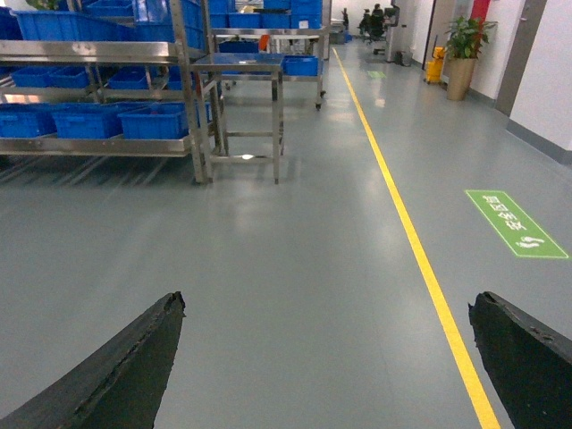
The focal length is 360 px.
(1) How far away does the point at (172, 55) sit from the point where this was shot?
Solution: 199.1 centimetres
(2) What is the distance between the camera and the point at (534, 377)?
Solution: 7.9 centimetres
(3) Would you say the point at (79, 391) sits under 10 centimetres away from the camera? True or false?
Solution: true
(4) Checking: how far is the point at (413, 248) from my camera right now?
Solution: 185.2 centimetres
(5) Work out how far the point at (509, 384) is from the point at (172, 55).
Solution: 225.5 centimetres
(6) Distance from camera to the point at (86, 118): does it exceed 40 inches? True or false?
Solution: true
